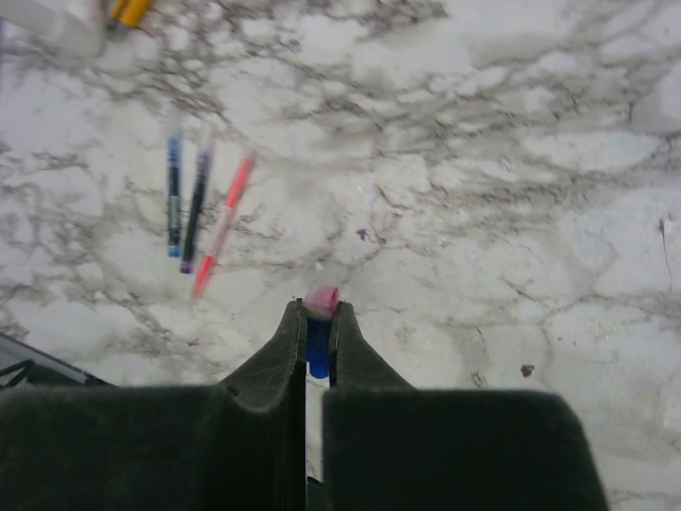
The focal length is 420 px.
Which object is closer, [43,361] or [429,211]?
[429,211]

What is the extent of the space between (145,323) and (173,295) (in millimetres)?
49

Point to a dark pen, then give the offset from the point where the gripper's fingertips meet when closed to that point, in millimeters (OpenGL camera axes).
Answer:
(197,209), offset (-130, 65, -238)

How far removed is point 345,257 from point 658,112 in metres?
0.225

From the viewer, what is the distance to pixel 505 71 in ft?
0.933

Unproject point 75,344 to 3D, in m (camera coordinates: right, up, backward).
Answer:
(-0.303, -0.097, -0.465)

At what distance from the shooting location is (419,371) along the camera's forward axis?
0.311m

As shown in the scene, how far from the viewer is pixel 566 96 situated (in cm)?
27.0

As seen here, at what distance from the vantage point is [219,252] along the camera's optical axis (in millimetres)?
382

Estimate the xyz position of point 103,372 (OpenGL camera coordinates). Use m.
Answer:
(-0.260, -0.123, -0.447)

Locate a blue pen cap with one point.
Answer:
(317, 357)

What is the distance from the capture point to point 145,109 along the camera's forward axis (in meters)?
0.417

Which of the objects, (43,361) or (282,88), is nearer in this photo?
(282,88)

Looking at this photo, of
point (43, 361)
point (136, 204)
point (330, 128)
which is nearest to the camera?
point (330, 128)

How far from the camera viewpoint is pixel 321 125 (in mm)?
340

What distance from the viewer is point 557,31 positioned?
0.272 metres

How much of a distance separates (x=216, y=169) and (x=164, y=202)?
0.229 feet

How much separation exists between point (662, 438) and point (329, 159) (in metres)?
0.293

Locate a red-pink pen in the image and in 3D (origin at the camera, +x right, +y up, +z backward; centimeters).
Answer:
[226,224], at (-10.7, 3.1, -37.8)

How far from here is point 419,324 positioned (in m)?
0.310
